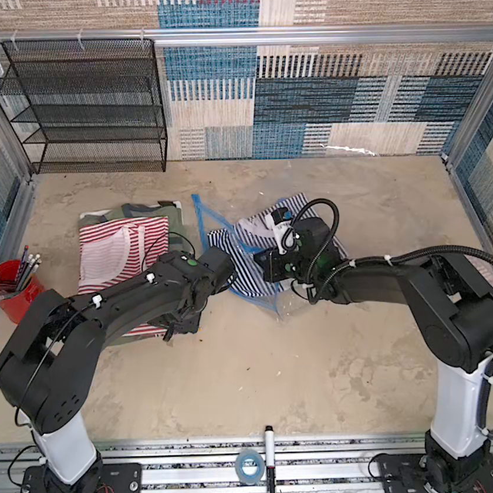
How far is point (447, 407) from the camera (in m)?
0.618
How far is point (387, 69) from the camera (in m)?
1.059
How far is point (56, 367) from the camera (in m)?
0.468
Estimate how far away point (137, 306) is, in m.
0.548
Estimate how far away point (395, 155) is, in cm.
126.8
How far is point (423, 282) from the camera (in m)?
0.556
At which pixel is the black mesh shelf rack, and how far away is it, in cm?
(80, 101), 111.2 cm
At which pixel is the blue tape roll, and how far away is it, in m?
(248, 455), 0.775 m
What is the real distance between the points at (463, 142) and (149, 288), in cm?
101.8
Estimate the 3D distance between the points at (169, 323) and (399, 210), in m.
0.666
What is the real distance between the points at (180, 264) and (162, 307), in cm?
8.7
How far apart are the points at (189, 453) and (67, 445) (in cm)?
30.6
